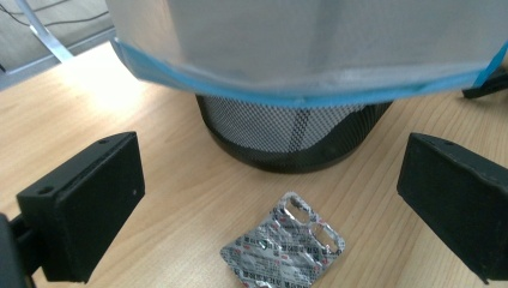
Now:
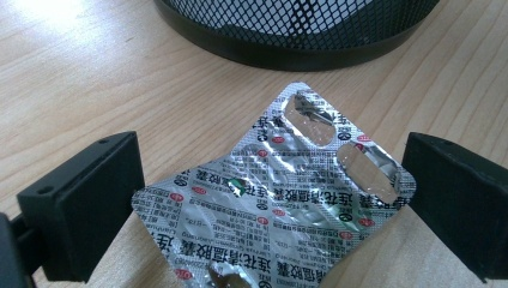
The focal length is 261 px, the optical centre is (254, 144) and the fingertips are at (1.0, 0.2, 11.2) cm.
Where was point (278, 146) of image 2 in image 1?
[282, 223]
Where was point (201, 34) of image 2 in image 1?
[238, 153]
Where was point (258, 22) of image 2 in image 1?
[270, 143]
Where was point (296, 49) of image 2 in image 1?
[291, 164]
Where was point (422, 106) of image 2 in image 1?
[363, 192]
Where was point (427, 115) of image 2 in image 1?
[366, 198]
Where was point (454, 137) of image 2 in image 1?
[380, 212]
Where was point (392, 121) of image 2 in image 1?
[345, 203]
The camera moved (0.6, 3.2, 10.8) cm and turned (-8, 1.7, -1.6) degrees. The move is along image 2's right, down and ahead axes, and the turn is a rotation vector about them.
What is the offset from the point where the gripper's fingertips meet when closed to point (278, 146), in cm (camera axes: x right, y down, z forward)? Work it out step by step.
Same point in image 1: (282, 223)
Lens distortion: small
Corrected for the turn = (282, 223) rotated by (8, -1.7, 1.6) degrees = (272, 185)
Disparity in y = 185 − 146 = 39 px
Pixels from centre = 185 − 144 = 41 px
Depth = (focal length × move down − pixels from centre × move ahead) ÷ disparity = (261 × 3.2 − 41 × 10.8) ÷ 39 = (835.2 − 442.8) ÷ 39 = 392.4 ÷ 39 = 10.1 cm
Right of the camera = (x − centre x) × depth ÷ focal length = (278 − 254) × 10.1 ÷ 261 = 0.9 cm
Down from the camera = (y − centre y) × depth ÷ focal length = (146 − 144) × 10.1 ÷ 261 = 0.1 cm
Offset = (right, down, depth) − fingertips = (0.9, 0.1, 10.1) − (1.0, 0.2, 11.2) = (-0.1, -0.1, -1.1) cm
Is that point where the fingertips would close? yes
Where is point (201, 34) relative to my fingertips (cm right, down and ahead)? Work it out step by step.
Same point in image 1: (238, 153)
Lens distortion: small
Corrected for the turn = (238, 153) rotated by (8, -1.7, 1.6) degrees = (230, 116)
Disparity in y = 116 − 34 = 82 px
Pixels from centre = 116 − 144 = -28 px
Depth = (focal length × move down − pixels from centre × move ahead) ÷ disparity = (261 × 3.2 − (-28) × 10.8) ÷ 82 = (835.2 − (-302.4)) ÷ 82 = 1137.6 ÷ 82 = 13.9 cm
Right of the camera = (x − centre x) × depth ÷ focal length = (201 − 254) × 13.9 ÷ 261 = -2.8 cm
Down from the camera = (y − centre y) × depth ÷ focal length = (34 − 144) × 13.9 ÷ 261 = -5.9 cm
Offset = (right, down, depth) − fingertips = (-2.8, -5.9, 13.9) − (1.0, 0.2, 11.2) = (-3.8, -6.1, 2.7) cm
Is that point where the fingertips would close? no
